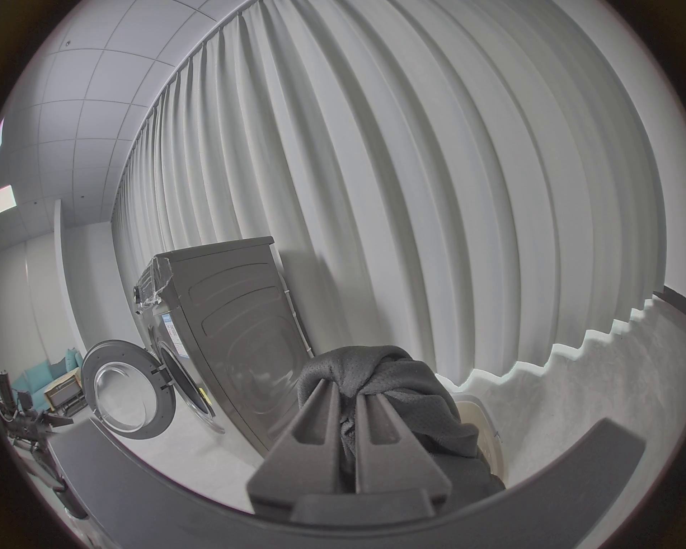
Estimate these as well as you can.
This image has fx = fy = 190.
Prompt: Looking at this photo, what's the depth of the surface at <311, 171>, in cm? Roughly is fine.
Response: I'd estimate 67 cm.

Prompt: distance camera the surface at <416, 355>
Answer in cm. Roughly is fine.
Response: Somewhere near 71 cm.

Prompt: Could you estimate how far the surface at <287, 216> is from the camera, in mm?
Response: The depth is 779 mm.

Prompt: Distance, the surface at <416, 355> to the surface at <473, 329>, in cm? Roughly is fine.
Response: About 26 cm.

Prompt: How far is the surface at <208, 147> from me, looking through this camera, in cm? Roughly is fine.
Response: Somewhere near 83 cm.

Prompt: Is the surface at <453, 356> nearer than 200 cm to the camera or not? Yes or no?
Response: yes

